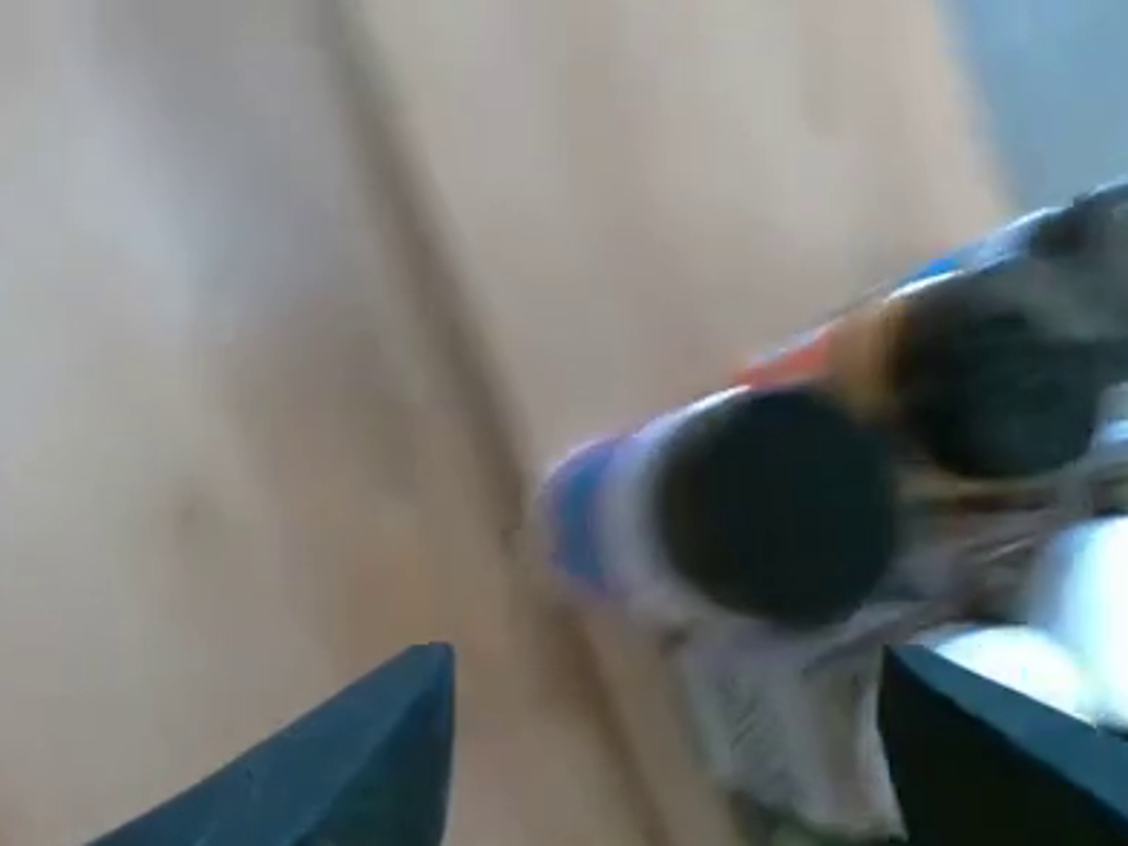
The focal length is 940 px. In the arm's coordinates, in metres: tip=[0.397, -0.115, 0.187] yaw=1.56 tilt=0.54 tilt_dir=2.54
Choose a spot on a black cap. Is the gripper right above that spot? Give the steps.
Black cap: at (781, 479)
Going straight down, the gripper lands at: (424, 630)
Error right in the picture ≈ 0.037 m
Error up in the picture ≈ 0.030 m
Picture right, in the arm's axes = (cos(yaw), sin(yaw)) = (cos(1.56), sin(1.56)) = (0.011, 1.000)
Picture up, in the arm's axes = (-sin(yaw), cos(yaw)) = (-1.000, 0.011)
Move = error right × picture right + error up × picture up = 0.037 × (0.011, 1.000) + 0.030 × (-1.000, 0.011) = (-0.030, 0.037) m
Target = tip + move = (0.397, -0.115) + (-0.030, 0.037) = (0.367, -0.078) m
Length of the move = √((-0.030)² + 0.037²) = 0.048 m
Lined up (within 0.02 m)? 0.048 ≥ 0.02, so no
